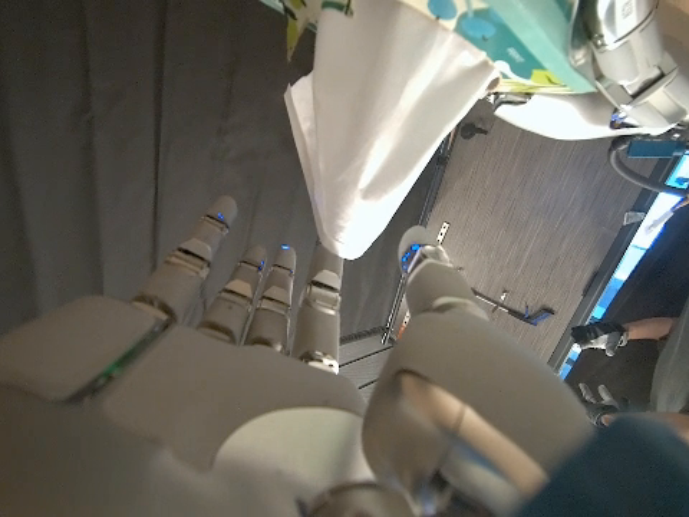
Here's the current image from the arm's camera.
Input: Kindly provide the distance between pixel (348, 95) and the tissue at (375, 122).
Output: 0.014 meters
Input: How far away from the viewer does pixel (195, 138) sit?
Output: 0.511 meters
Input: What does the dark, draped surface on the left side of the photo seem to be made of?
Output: It seems to be made of fabric.
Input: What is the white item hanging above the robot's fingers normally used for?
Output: It is normally used for wiping things or blowing your nose.
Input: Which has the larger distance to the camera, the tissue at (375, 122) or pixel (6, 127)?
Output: pixel (6, 127)
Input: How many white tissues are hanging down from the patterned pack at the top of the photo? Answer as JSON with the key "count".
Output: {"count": 1}
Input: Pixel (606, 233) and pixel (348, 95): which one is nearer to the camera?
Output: pixel (348, 95)
